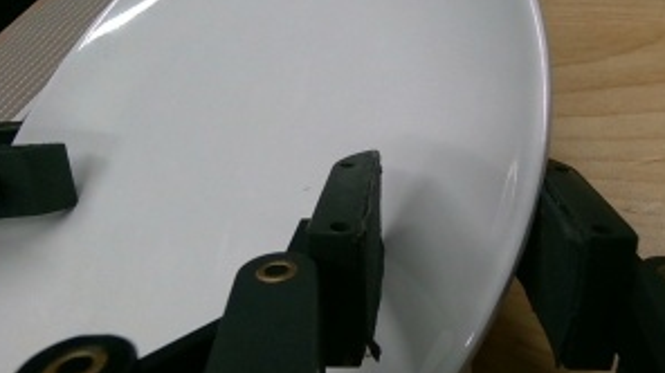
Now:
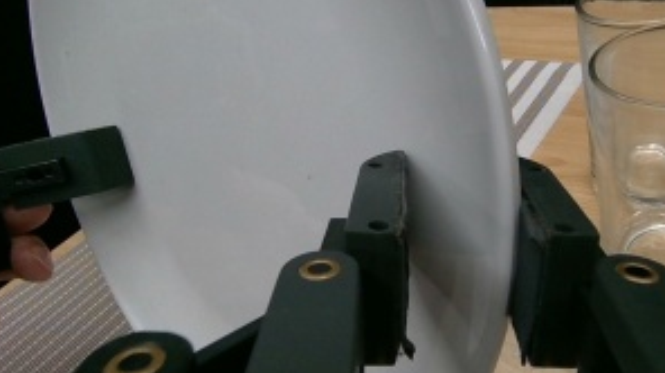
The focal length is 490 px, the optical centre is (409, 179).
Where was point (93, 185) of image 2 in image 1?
moved
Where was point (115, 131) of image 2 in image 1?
moved
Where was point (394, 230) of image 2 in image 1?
on the gripper
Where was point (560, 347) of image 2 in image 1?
on the gripper
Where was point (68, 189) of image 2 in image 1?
moved
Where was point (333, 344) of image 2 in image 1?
on the gripper
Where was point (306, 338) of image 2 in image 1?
on the gripper
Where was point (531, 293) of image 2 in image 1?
on the gripper
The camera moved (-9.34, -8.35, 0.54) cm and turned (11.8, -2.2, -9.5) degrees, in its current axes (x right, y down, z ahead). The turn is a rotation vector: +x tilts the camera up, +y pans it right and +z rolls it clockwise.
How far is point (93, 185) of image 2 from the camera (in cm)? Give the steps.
In image 1: it moved, so can't triangulate
Estimated depth: about 17.9 cm
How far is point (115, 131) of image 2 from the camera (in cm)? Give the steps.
In image 1: it moved, so can't triangulate
Estimated depth: about 19.0 cm
